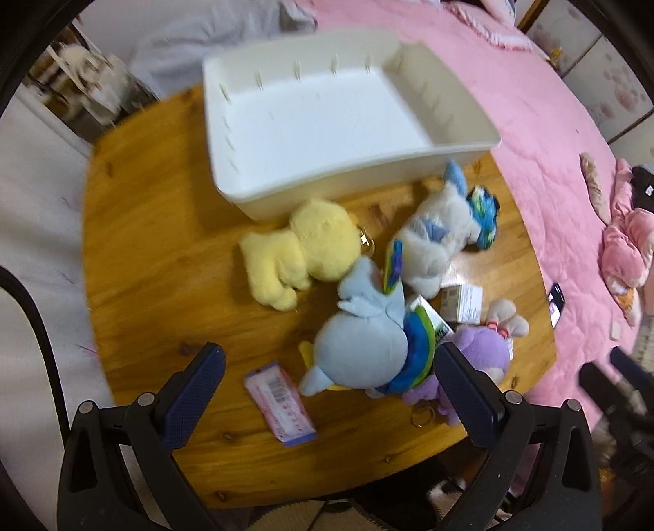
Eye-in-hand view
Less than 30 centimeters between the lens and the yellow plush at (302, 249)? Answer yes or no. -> yes
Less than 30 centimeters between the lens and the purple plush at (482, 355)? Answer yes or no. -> yes
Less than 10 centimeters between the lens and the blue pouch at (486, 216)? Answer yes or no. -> no
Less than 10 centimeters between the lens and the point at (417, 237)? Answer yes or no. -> no
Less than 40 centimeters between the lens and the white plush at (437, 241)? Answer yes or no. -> yes
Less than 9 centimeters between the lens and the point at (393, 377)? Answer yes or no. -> no
